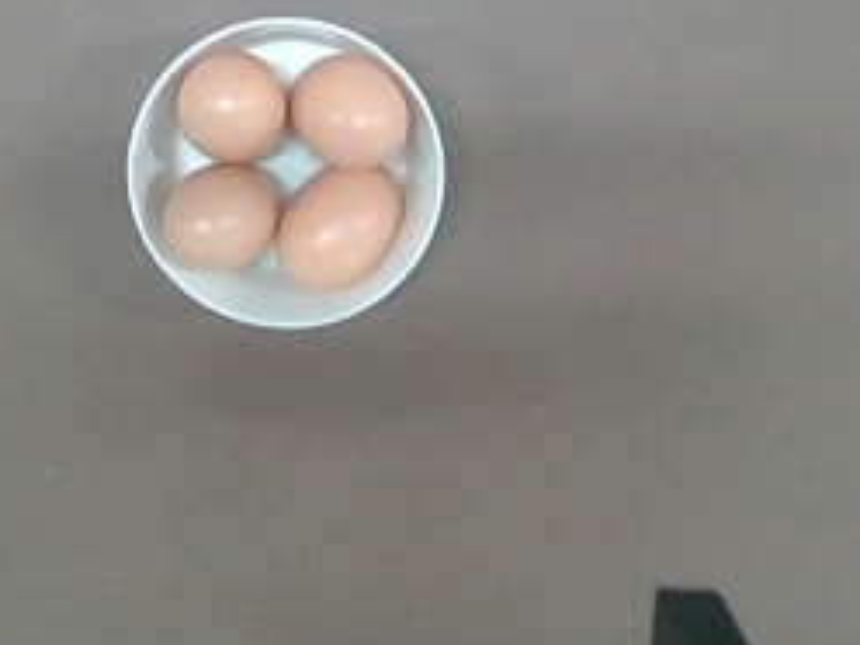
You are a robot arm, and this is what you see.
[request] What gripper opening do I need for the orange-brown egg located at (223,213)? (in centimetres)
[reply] The real-world width of the orange-brown egg located at (223,213) is close to 4.3 cm.
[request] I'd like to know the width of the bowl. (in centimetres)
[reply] The physical width of the bowl comes out to 12.0 cm.
